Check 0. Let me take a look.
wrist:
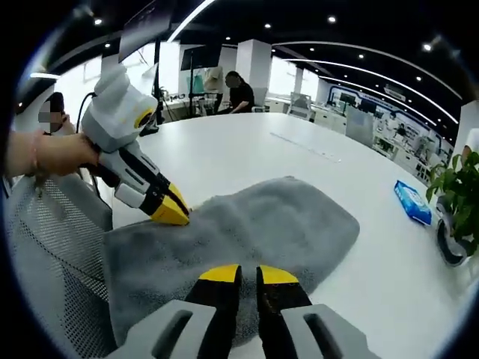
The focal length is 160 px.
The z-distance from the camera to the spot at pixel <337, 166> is 41.1 cm.
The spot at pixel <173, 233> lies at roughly 17.2 cm from the camera.
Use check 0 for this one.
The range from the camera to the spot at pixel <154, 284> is 11.7 cm.
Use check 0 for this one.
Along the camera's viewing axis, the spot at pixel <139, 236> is 15.8 cm out.
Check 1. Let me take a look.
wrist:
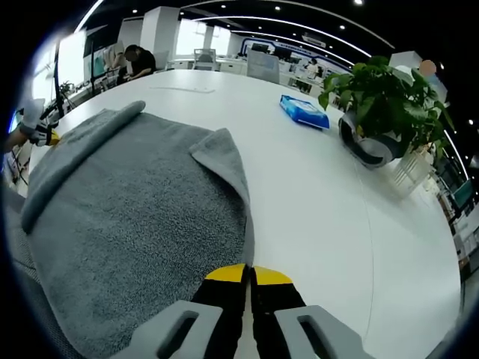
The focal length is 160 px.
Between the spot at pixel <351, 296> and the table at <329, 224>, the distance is 8.6 cm.
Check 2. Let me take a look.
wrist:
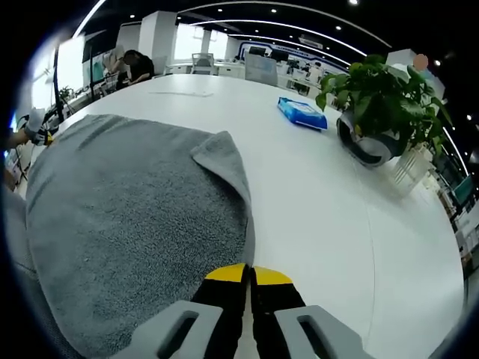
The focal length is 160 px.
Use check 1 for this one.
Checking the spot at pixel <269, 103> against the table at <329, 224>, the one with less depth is the table at <329, 224>.
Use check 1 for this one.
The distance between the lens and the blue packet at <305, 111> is 34.7 cm.
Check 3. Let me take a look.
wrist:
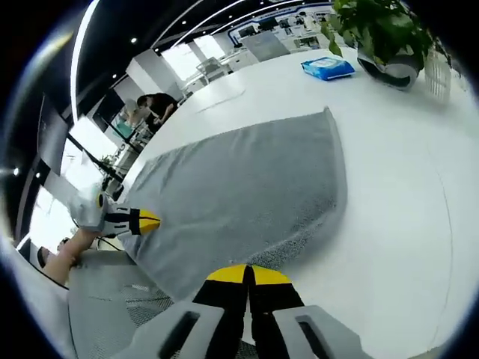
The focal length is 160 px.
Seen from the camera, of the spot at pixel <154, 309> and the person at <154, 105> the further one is the person at <154, 105>.
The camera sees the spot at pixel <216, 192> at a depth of 24.4 cm.
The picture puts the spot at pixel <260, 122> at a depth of 30.4 cm.
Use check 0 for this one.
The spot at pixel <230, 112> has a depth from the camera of 210.2 cm.
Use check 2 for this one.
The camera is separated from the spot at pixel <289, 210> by 16.4 cm.
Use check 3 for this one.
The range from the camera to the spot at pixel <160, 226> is 27.2 cm.
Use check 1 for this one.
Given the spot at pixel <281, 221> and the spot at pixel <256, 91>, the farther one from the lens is the spot at pixel <256, 91>.
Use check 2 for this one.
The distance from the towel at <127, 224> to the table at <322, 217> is 20.4 cm.
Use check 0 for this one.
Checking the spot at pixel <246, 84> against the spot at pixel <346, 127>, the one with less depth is the spot at pixel <346, 127>.
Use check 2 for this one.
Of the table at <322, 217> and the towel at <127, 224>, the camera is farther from the table.
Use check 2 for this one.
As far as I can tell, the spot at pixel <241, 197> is 15.8 cm from the camera.
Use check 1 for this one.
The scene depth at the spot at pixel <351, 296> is 10.2 cm.
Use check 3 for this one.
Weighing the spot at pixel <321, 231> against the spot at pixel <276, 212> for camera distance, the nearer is the spot at pixel <321, 231>.
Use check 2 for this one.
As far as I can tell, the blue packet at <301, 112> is 35.2 cm from the camera.
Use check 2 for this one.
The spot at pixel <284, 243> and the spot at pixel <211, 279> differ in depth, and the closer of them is the spot at pixel <211, 279>.
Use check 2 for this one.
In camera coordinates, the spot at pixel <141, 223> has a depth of 12.1 cm.
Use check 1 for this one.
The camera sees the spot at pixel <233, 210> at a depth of 14.8 cm.
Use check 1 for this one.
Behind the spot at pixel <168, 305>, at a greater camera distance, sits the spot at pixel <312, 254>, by 5.0 cm.
